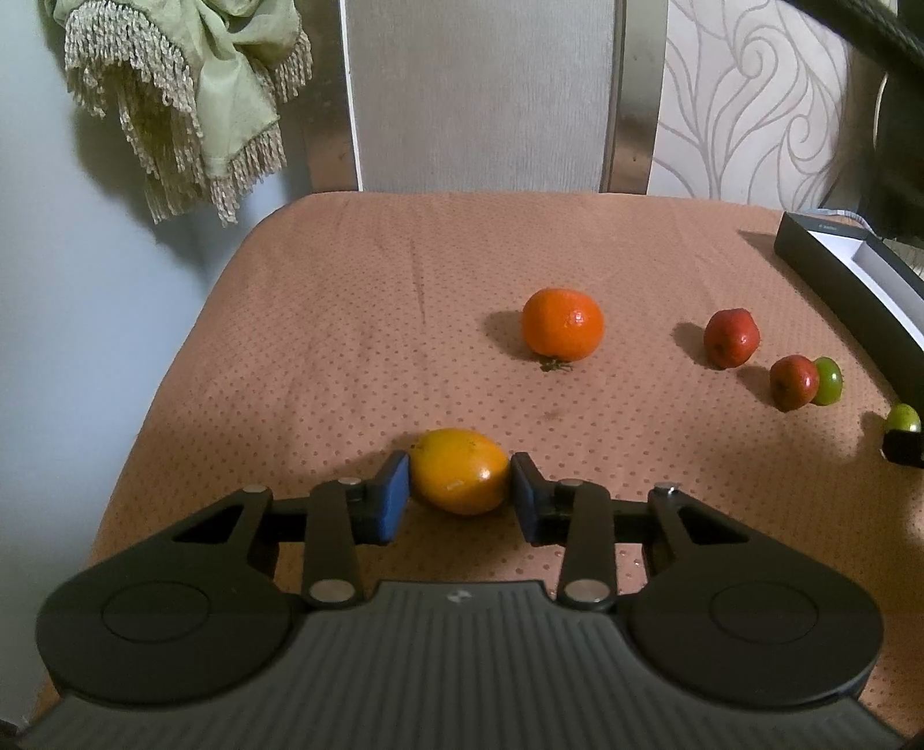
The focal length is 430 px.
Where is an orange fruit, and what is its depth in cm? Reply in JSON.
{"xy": [460, 469], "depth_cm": 13.8}
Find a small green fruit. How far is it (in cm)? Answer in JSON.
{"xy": [829, 373], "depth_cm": 18.1}
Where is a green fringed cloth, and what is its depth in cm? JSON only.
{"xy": [197, 77], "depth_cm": 21.3}
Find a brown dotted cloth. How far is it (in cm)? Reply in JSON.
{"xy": [361, 323], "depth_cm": 25.0}
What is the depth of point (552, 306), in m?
0.203
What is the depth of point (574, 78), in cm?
37.1
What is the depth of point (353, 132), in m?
0.390
